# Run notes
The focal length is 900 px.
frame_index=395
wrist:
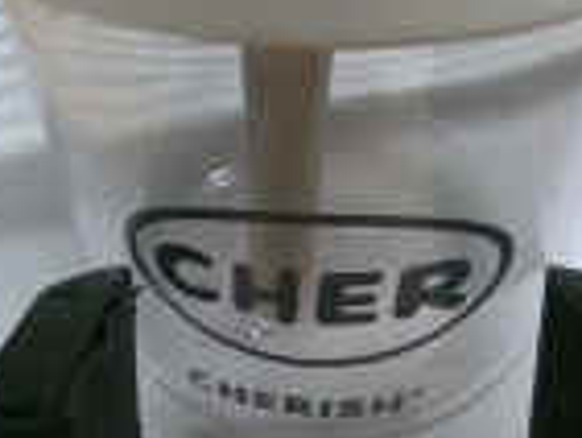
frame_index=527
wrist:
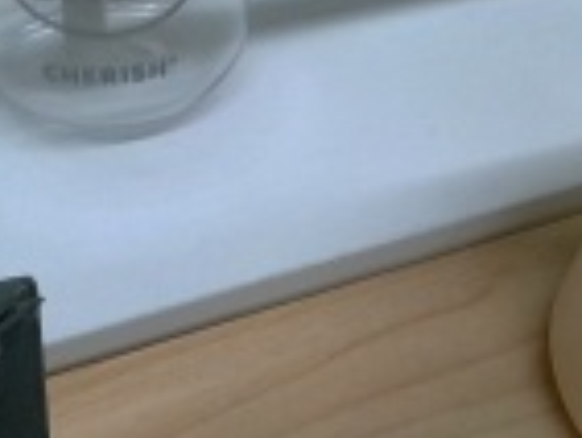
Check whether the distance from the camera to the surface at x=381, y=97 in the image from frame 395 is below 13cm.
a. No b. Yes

b

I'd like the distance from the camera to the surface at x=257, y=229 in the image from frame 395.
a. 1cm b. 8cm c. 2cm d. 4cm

b

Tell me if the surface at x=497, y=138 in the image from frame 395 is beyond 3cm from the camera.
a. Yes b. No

a

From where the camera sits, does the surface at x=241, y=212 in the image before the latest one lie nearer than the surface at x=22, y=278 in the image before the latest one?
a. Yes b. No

a

